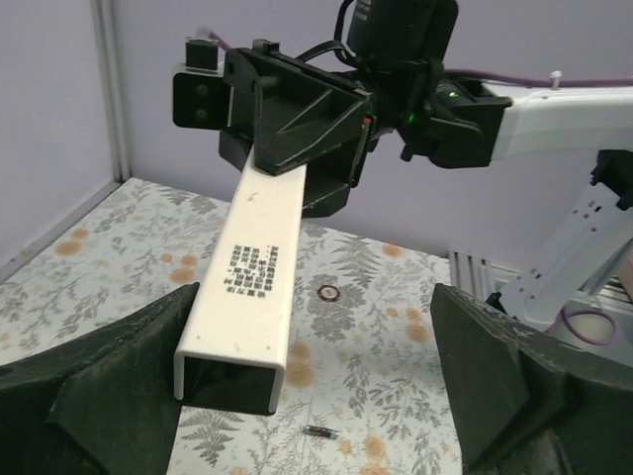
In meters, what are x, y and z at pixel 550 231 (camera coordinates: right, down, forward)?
(0.469, -0.013, 0.836)

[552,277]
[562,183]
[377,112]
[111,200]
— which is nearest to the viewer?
[377,112]

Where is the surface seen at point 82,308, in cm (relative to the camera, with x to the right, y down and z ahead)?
(-34.9, 10.6, 64.0)

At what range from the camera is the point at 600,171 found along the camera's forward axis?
0.457 metres

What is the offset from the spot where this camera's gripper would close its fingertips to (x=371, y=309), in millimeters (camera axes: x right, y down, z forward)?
(93, 104, 583)

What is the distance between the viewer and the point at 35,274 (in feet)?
2.222

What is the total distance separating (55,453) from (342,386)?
22.35 inches

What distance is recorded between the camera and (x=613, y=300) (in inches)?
33.88

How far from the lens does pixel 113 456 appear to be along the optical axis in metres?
0.084

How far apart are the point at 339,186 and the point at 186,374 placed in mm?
168

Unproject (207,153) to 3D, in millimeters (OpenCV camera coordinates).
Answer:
(-228, -174, 896)

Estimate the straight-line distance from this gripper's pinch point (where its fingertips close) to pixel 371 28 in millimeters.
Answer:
224

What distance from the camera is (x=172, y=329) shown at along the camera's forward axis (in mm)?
117

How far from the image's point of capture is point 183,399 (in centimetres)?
11.9

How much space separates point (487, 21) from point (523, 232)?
41.1 cm

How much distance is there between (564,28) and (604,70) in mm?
98

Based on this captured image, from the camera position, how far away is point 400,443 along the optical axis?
54.5 centimetres

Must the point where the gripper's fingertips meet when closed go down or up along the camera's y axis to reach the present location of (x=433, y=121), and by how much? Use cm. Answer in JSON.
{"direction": "up", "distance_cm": 10.9}

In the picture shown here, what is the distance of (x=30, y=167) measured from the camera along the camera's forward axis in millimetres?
697

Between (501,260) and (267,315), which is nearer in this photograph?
(267,315)

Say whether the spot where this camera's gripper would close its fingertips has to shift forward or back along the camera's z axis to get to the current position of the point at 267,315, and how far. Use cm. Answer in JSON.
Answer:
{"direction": "back", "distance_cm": 2.7}

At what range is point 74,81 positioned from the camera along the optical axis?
75.0 cm

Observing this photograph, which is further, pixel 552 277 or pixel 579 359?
pixel 552 277

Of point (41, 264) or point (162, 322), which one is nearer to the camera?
point (162, 322)

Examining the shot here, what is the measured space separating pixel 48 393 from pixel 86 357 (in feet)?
0.058

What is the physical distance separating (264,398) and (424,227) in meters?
0.809

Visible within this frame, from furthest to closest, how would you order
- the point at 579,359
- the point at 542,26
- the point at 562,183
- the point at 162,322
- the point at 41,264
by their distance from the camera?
the point at 562,183 → the point at 41,264 → the point at 542,26 → the point at 162,322 → the point at 579,359
